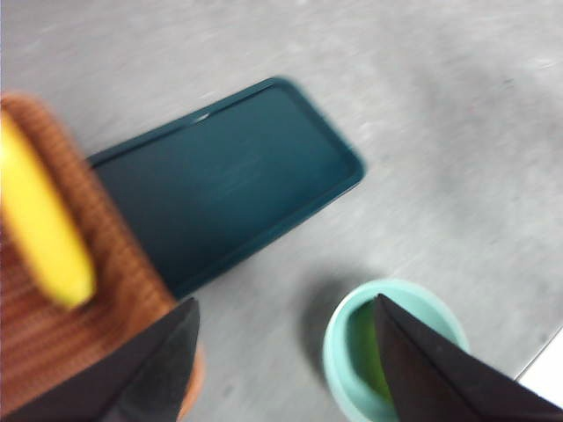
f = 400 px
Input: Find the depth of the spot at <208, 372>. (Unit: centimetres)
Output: 33.0 cm
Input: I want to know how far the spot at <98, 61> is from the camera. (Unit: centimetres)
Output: 43.9 cm
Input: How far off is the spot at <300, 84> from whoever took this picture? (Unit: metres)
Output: 0.487 m
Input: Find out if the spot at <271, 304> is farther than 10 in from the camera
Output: yes
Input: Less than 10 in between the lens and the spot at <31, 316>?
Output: no
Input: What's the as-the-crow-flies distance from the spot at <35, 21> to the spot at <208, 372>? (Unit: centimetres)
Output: 42.0 cm
